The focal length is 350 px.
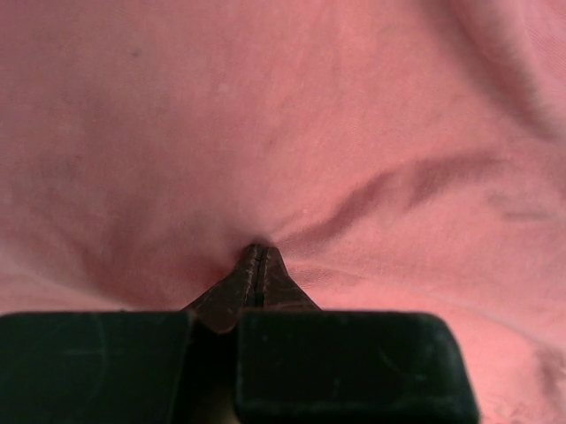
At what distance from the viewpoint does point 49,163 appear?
11.4 cm

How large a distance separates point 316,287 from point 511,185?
0.09 meters

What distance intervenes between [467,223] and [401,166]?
0.139 ft

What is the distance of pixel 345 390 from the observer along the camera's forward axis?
0.099ft

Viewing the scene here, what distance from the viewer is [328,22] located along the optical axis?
10.7 cm

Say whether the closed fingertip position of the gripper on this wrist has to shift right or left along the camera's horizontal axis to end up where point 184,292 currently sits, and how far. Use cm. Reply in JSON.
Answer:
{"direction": "left", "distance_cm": 3.4}

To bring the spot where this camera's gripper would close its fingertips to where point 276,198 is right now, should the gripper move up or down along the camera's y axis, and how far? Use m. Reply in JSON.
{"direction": "up", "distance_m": 0.023}

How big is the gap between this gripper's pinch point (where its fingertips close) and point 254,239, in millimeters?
11

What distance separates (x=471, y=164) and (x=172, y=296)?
0.438 ft

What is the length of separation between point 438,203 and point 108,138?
12.6cm

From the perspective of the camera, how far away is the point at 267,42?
10.7 cm

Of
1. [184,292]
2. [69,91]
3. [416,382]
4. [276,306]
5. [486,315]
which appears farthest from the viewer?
[486,315]

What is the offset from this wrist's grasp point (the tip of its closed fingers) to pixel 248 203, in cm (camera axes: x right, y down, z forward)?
(-0.5, -2.1, -1.7)

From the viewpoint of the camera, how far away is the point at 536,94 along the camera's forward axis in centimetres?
12.3

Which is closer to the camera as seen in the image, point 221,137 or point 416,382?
point 416,382

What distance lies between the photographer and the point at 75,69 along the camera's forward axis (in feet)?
0.33

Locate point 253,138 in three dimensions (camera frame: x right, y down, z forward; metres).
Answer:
(-0.008, -0.027, 0.122)

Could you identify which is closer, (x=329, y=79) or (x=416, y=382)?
(x=416, y=382)

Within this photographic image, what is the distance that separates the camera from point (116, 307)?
146 mm

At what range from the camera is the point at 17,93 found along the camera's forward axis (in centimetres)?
10.2

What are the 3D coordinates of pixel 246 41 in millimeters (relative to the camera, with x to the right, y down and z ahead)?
(-9, -53, 106)

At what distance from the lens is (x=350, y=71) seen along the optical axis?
0.12 metres

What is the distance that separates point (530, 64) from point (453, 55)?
2.7 centimetres

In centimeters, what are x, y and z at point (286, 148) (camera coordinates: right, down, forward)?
(0.4, -2.4, 12.6)

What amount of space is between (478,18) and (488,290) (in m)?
0.12

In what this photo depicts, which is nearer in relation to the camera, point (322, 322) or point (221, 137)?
point (322, 322)

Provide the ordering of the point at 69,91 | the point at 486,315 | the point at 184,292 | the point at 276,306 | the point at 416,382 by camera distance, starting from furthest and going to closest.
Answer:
the point at 486,315 > the point at 184,292 > the point at 69,91 > the point at 276,306 > the point at 416,382
